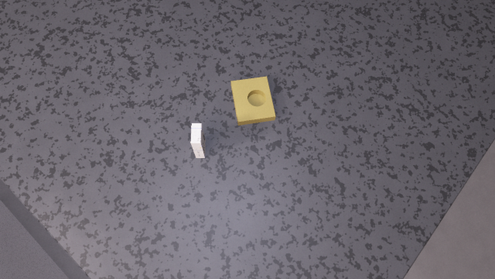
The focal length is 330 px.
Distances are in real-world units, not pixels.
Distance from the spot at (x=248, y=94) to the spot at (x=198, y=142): 0.118 m
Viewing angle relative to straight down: 21 deg
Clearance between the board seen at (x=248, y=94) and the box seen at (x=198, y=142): 0.049 m
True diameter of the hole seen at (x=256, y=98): 0.026 m
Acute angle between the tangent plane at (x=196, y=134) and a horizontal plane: 0 deg
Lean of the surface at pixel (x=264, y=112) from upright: 90 deg
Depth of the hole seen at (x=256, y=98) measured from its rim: 0.012 m
